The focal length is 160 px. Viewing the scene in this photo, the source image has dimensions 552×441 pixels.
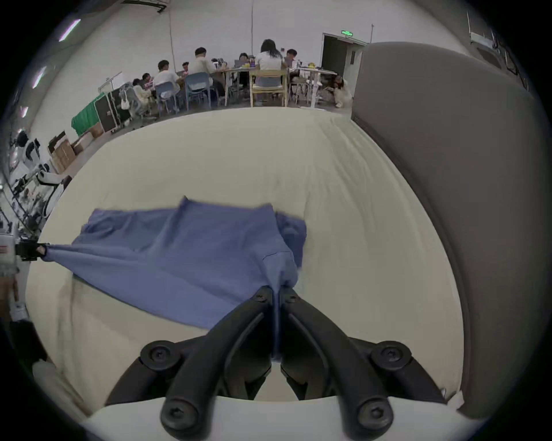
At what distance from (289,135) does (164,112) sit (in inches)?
156.28

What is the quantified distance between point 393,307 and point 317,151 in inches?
18.51

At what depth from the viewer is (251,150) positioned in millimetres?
478

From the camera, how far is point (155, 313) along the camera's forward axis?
0.19 m

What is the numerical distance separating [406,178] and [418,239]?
10.33 inches

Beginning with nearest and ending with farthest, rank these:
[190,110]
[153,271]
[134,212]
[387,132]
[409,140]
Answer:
[153,271] < [134,212] < [409,140] < [387,132] < [190,110]

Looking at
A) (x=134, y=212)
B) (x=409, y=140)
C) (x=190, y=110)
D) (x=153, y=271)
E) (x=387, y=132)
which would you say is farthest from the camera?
(x=190, y=110)

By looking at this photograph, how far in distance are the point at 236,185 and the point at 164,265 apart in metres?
0.24

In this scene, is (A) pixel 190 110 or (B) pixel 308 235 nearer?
(B) pixel 308 235

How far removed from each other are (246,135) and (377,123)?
570 mm

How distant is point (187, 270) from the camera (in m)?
0.23

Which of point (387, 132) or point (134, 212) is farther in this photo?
point (387, 132)

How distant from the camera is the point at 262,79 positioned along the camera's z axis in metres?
1.76

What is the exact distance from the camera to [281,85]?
74.86 inches

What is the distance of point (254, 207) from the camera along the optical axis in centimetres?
33.4

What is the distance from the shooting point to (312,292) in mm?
236

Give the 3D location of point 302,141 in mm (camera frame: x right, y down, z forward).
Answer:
(94, -281, 527)

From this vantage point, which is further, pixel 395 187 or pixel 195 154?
pixel 195 154

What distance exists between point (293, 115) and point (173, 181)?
65.8 centimetres

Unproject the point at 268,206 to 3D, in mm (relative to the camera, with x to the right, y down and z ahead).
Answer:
(-15, -30, 328)

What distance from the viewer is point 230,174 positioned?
0.40 meters

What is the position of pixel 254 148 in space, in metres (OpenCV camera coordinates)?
(-0.066, -0.228, 0.483)

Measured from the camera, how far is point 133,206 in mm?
334
